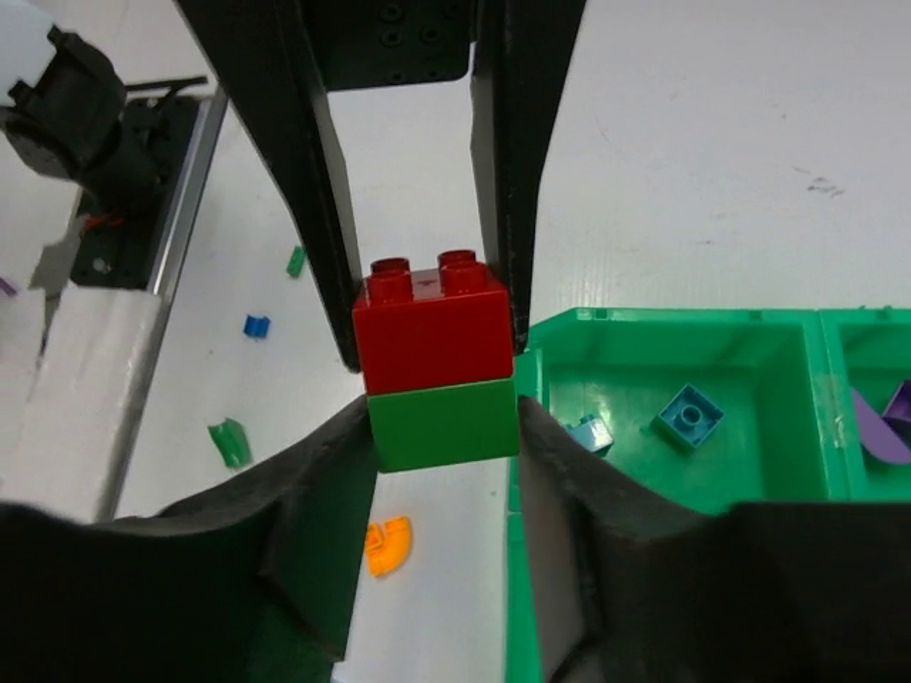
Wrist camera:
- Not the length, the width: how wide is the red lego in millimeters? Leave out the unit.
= 31
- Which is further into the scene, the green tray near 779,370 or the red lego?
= green tray
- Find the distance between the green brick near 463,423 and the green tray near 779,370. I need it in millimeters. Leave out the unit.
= 302
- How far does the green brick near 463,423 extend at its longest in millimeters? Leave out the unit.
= 31
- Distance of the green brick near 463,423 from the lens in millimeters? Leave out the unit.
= 123
